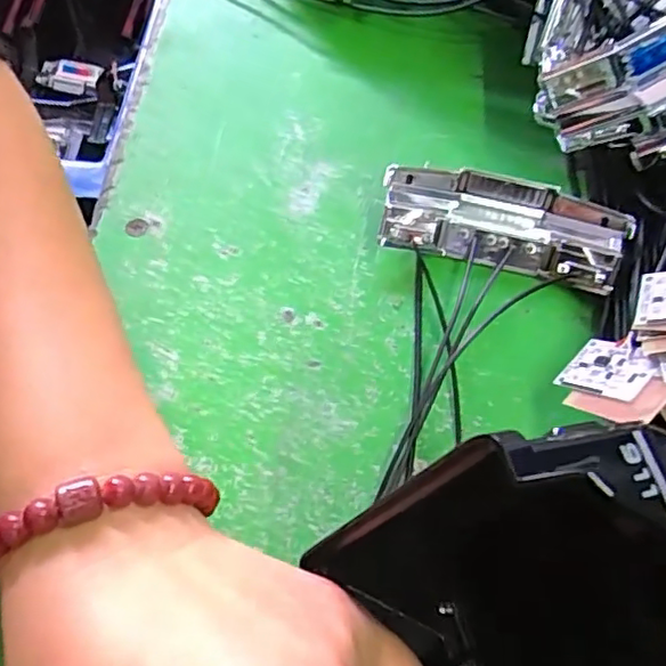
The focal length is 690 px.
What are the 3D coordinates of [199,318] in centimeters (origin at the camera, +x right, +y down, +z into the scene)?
(-5.4, -0.6, 27.8)

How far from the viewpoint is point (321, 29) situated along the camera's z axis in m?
0.354

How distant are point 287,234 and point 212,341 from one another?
5.8 cm

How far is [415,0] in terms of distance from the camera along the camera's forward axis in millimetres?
336

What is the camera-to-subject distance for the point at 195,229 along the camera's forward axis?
0.295 meters

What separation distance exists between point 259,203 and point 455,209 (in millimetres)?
85

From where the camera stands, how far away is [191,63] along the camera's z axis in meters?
0.346

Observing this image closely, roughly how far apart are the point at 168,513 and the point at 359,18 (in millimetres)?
276

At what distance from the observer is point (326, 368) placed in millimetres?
268

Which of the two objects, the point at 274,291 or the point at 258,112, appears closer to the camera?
the point at 274,291

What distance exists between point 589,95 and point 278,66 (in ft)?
0.494

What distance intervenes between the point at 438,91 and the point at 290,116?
7.3 cm

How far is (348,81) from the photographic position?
338 mm

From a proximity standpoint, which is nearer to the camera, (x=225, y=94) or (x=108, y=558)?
(x=108, y=558)

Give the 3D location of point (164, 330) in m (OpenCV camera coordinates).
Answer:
(-0.067, -0.001, 0.275)

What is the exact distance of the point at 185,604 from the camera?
0.526 ft

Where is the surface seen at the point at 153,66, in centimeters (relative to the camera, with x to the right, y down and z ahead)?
(-8.9, -13.2, 34.3)

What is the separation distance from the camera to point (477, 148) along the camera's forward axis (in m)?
0.325

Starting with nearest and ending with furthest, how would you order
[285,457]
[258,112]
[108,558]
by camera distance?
[108,558] < [285,457] < [258,112]

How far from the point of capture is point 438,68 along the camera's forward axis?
0.342 m

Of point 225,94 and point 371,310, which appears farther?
point 225,94

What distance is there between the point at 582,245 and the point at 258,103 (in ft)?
0.542

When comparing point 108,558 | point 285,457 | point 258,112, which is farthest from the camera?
point 258,112
